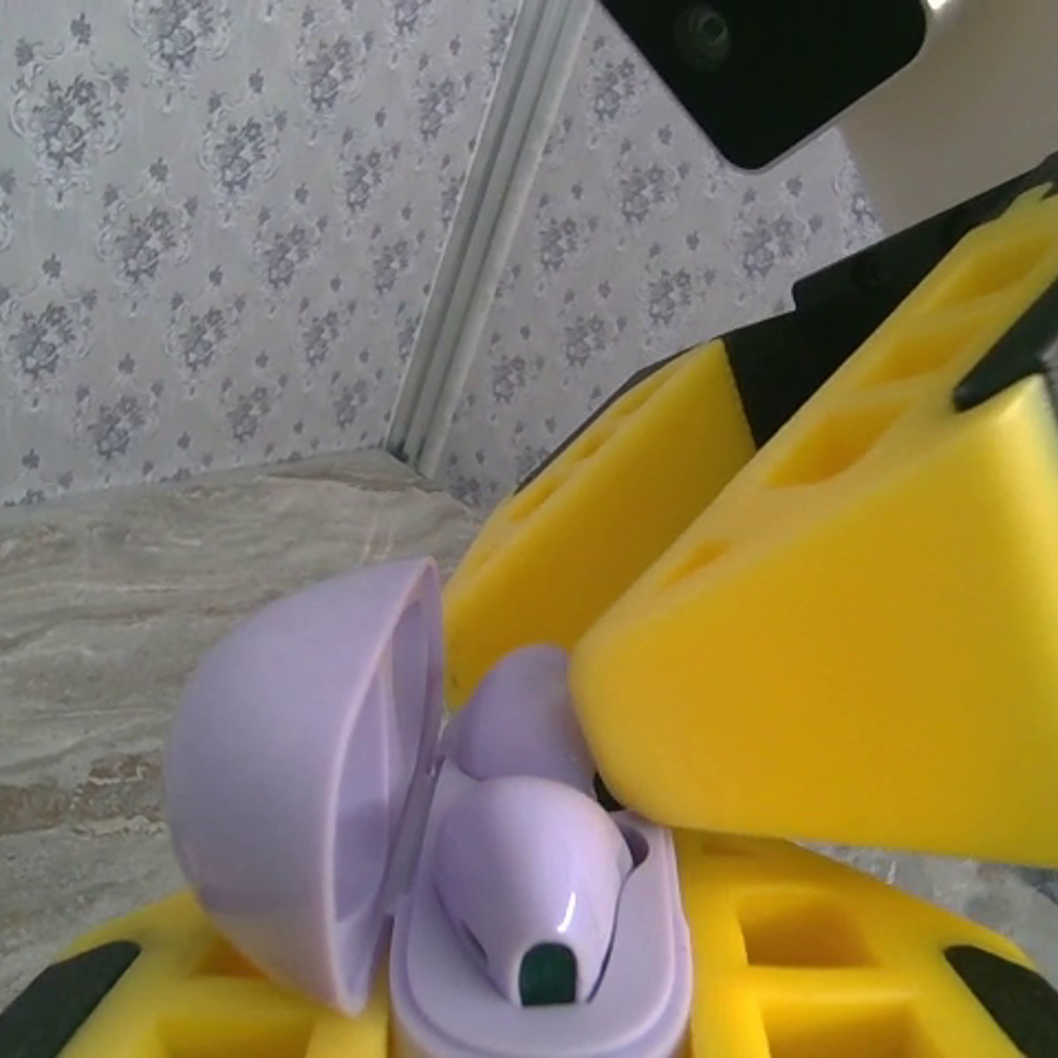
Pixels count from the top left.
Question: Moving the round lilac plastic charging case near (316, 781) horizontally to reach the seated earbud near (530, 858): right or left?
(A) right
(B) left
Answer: A

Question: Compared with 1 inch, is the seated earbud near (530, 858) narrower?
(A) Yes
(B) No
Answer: A

